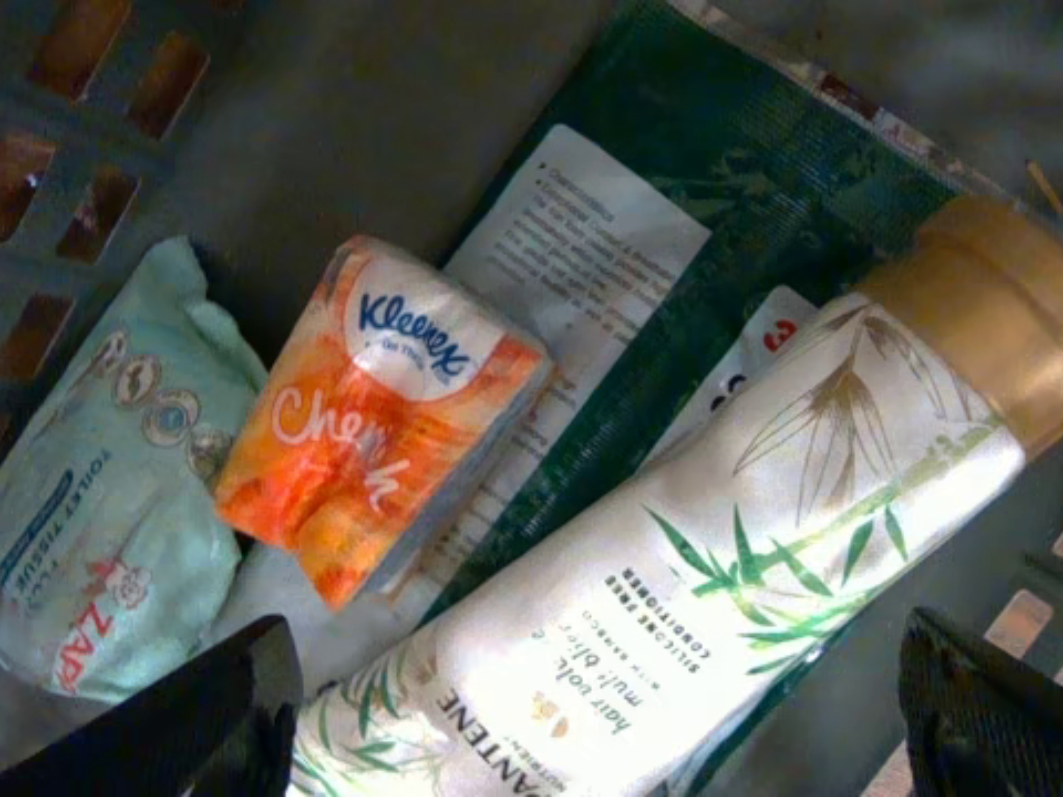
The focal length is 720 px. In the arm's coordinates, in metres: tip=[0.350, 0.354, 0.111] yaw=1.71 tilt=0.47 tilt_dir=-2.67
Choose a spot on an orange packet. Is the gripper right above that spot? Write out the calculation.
Orange packet: pixel (406, 373)
Where the gripper would land: (651, 536)
Error right in the image ~ -0.051 m
Error up in the image ~ 0.038 m
Image right, in the arm's axes = (cos(yaw), sin(yaw)) = (cos(1.71), sin(1.71)) = (-0.139, 0.990)
Image up, in the arm's axes = (-sin(yaw), cos(yaw)) = (-0.990, -0.139)
Move = error right * image right + error up * image up = -0.051 * (-0.139, 0.990) + 0.038 * (-0.990, -0.139) = (-0.031, -0.056) m
New position = tip + move = (0.350, 0.354) + (-0.031, -0.056) = (0.319, 0.298) m
Length of the move = sqrt((-0.031)**2 + (-0.056)**2) = 0.064 m
Lined up (within 0.02 m)? 0.064 >= 0.02, so no
